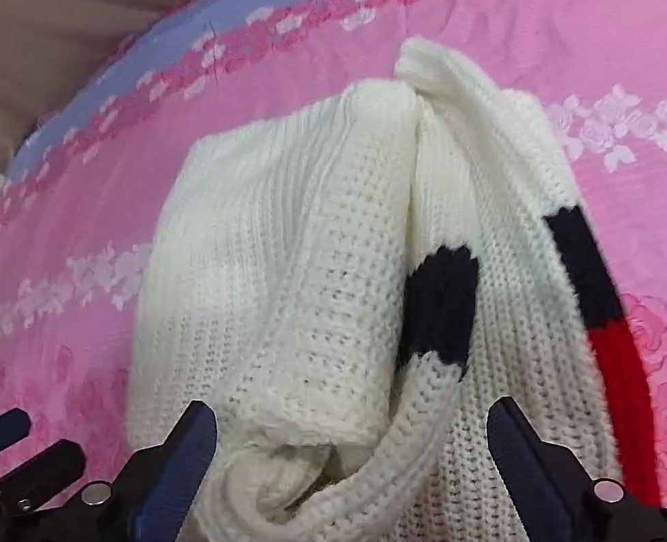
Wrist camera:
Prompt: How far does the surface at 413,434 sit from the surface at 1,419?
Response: 23.3 cm

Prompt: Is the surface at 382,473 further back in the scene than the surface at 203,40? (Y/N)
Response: N

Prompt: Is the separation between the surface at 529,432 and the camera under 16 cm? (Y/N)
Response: Y

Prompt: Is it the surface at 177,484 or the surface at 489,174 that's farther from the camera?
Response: The surface at 489,174

